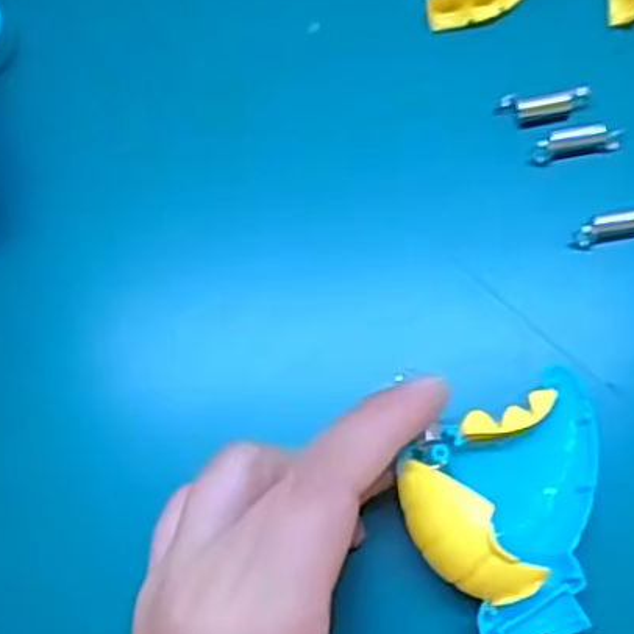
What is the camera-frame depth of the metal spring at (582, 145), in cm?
27.4
